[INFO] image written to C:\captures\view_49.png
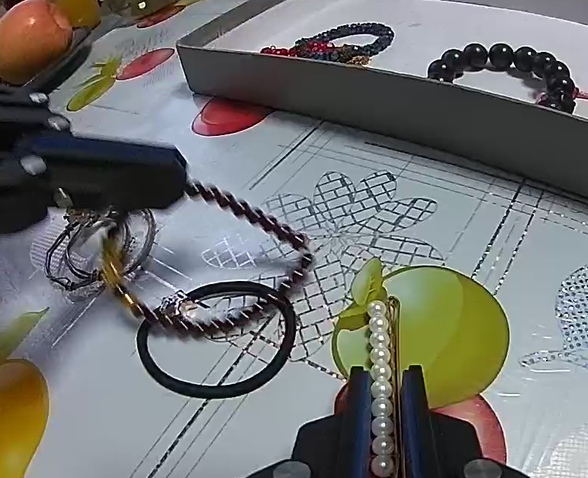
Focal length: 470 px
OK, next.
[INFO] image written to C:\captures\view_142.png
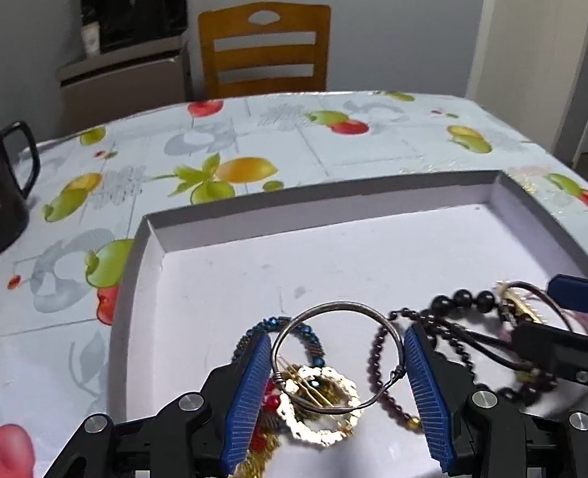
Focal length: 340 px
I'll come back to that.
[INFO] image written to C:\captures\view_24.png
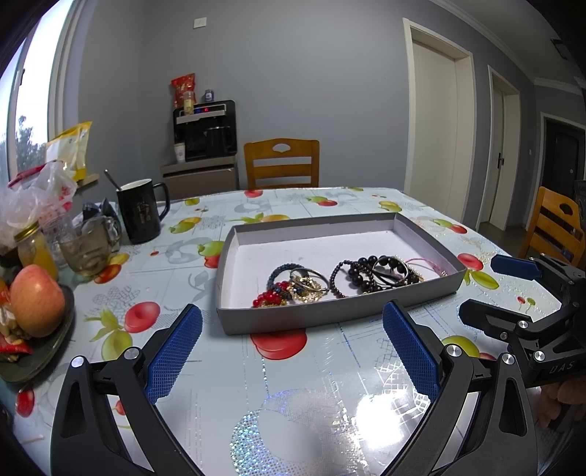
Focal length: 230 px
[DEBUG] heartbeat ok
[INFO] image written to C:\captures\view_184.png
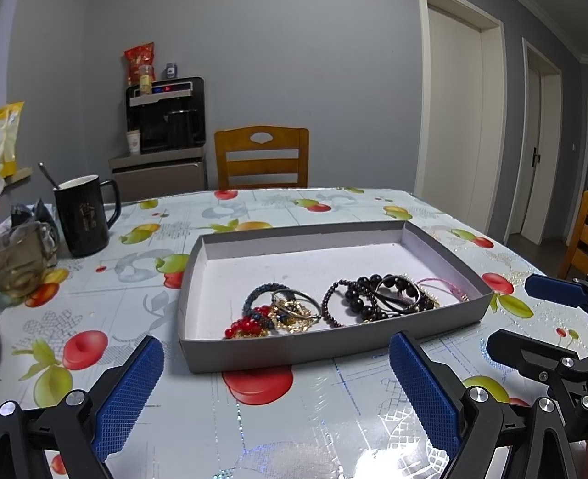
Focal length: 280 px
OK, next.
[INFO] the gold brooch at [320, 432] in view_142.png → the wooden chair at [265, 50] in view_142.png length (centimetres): 106.5
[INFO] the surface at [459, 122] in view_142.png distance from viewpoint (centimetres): 43.7
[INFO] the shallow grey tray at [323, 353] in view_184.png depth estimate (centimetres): 20.2
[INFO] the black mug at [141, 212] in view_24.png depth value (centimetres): 35.7
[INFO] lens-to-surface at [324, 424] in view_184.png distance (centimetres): 15.5
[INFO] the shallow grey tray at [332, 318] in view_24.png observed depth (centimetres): 20.7
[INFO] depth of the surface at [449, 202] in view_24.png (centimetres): 197.9
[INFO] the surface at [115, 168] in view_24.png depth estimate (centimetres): 91.2
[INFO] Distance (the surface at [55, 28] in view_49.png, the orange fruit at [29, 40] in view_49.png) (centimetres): 3.1
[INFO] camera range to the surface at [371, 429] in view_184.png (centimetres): 15.0
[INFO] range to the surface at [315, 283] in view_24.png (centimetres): 26.1
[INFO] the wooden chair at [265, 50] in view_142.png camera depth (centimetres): 94.9
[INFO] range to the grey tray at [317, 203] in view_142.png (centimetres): 24.1
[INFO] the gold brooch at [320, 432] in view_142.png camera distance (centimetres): 14.0
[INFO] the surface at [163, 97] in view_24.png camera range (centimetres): 105.8
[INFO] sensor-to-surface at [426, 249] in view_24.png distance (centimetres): 30.4
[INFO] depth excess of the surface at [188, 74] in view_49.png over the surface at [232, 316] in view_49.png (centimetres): 12.4
